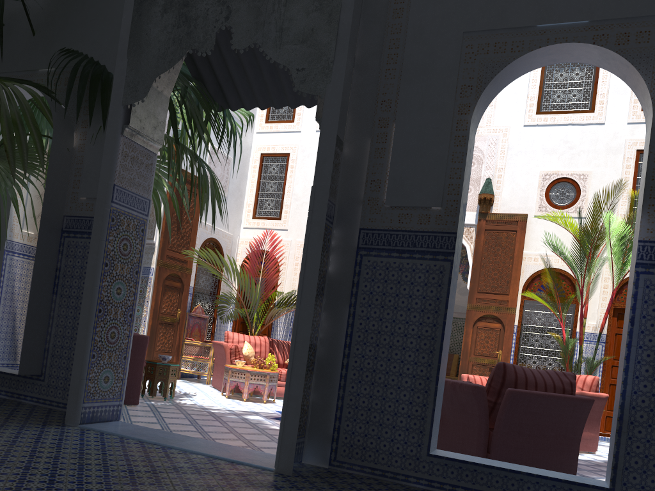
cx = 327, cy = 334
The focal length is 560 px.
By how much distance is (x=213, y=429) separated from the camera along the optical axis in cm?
371

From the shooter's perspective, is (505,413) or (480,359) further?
(480,359)

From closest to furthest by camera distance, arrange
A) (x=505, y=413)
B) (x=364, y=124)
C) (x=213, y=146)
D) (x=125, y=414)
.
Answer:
(x=364, y=124), (x=505, y=413), (x=213, y=146), (x=125, y=414)

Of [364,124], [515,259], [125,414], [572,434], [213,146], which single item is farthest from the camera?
[515,259]

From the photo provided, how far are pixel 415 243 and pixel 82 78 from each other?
215cm

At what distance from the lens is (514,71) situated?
231 centimetres

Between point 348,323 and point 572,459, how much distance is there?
1514mm

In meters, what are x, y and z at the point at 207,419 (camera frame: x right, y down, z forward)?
(-0.87, 0.62, 4.08)

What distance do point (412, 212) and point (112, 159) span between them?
4.94 feet

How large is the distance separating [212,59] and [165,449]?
2.40 m

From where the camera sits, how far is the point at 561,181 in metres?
6.64

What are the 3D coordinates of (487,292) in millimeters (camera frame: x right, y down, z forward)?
(1934, -503, 6790)

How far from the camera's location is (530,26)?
2359mm

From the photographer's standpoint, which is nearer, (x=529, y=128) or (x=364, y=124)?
(x=364, y=124)

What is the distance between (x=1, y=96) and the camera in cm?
311

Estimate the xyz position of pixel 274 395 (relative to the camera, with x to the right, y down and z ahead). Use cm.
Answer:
(-60, 69, 626)

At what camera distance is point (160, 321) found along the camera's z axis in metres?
6.64

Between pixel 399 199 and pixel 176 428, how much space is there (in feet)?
6.81

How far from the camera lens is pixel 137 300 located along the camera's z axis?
3.02 meters

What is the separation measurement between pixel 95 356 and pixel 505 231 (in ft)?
17.5

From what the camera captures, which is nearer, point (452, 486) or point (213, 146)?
point (452, 486)

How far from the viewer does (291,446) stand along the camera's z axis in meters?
2.31

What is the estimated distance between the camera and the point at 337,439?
254 centimetres
